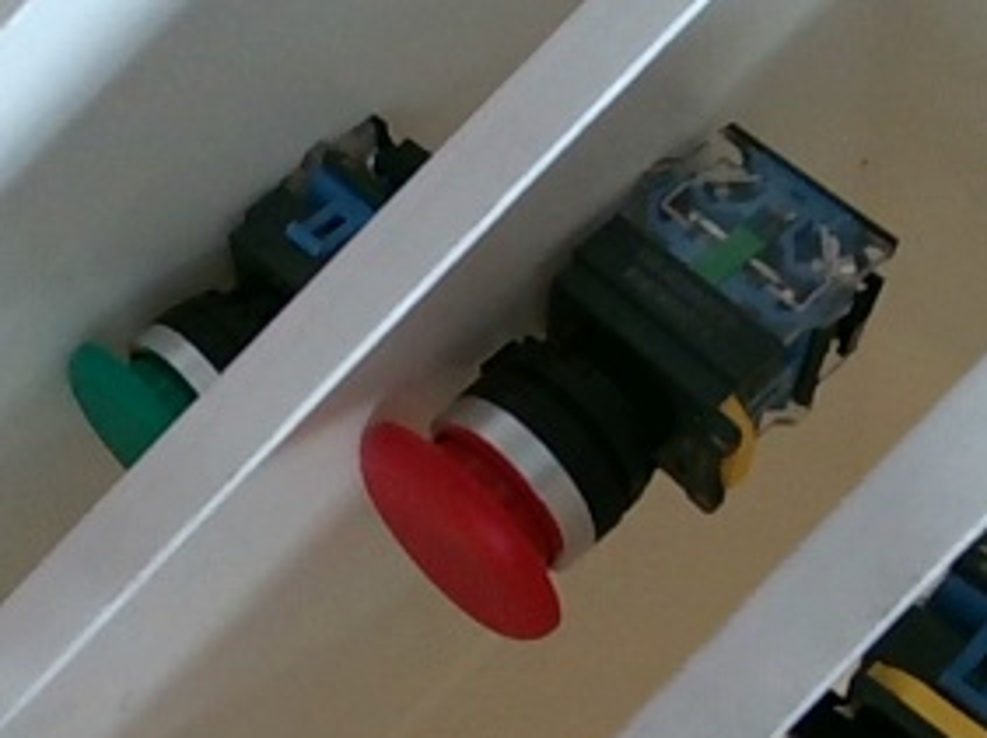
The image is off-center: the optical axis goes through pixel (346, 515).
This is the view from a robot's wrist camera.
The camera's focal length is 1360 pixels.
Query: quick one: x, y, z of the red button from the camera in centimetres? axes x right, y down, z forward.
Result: (1.6, 0.1, 19.2)
